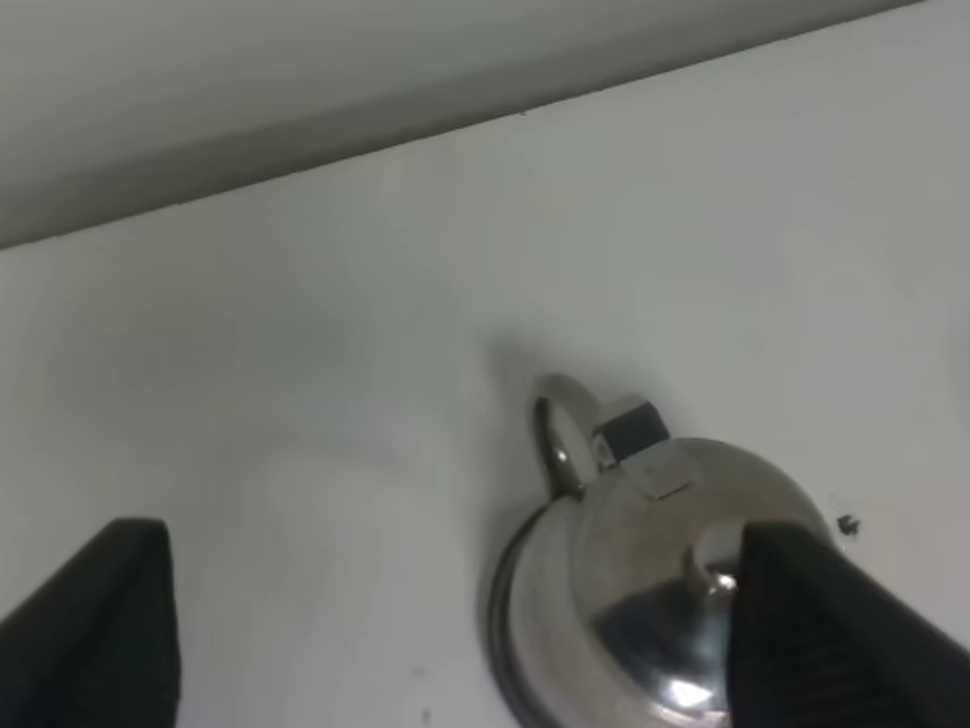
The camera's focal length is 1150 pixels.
**How far forward is the slim loop handle near <557, 440>, measured from the fingertips along where the gripper points? Use mm. No need to be exact.**
Approx. 237 mm.

**Is the tool tip left of the slim loop handle near <557, 440>?**
Yes.

